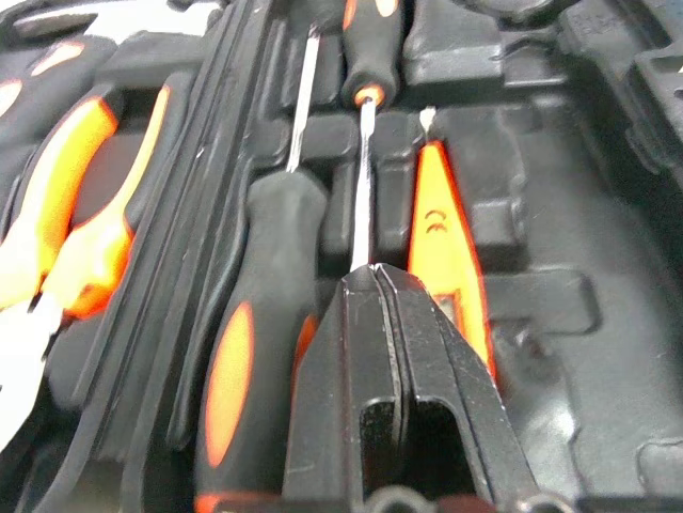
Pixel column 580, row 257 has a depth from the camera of 11.9 centimeters.
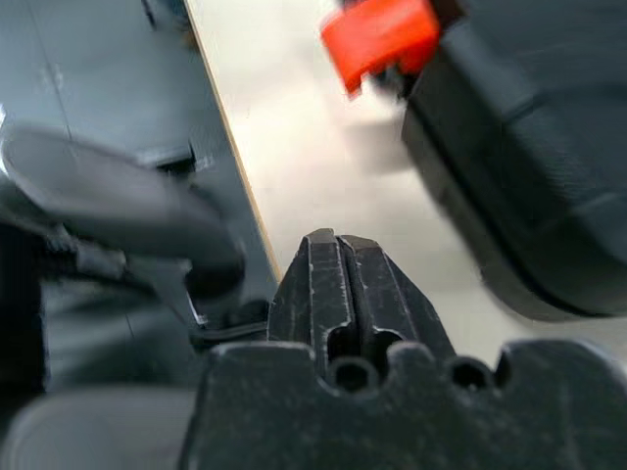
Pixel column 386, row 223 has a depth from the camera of 17.3 centimeters.
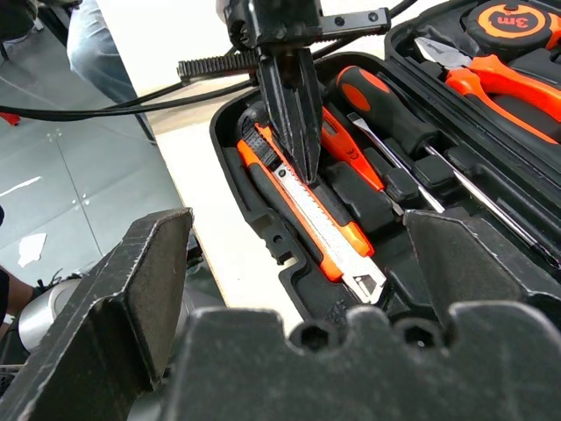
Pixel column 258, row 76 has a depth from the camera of 20.5 centimeters.
